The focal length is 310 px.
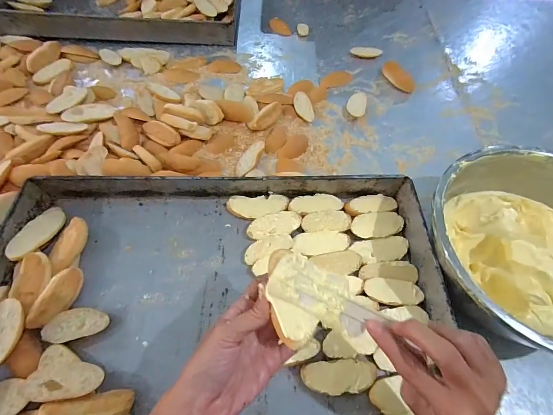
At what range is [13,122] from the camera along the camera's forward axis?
1.936 feet

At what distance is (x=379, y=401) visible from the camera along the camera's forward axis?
0.379 metres

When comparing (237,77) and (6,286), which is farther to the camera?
(237,77)

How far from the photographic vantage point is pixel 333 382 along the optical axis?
1.267 ft

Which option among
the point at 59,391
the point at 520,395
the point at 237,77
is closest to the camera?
the point at 59,391

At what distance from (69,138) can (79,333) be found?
1.180 ft

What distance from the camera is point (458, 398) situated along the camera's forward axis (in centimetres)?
22.9

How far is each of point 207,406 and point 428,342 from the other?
18.3cm

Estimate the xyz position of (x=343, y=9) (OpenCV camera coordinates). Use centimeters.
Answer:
(19.2, -56.5, 87.5)

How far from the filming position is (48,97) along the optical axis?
637 millimetres

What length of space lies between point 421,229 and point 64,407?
507 millimetres

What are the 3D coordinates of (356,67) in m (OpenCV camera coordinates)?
(0.194, -0.341, 0.744)

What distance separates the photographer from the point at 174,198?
0.536 m

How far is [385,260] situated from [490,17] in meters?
0.889

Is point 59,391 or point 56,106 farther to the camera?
point 56,106

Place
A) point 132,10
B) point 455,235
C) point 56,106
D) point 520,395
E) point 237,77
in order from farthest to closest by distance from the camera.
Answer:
point 132,10
point 237,77
point 56,106
point 455,235
point 520,395

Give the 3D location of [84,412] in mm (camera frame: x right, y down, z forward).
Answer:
(-216, 231, 345)

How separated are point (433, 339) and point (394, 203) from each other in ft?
1.062

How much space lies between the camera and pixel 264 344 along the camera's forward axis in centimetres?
29.4

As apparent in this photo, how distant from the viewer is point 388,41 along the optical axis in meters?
0.797

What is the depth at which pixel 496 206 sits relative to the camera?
1.680 ft

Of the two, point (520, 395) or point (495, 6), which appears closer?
point (520, 395)

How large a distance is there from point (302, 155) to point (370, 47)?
1.278 feet
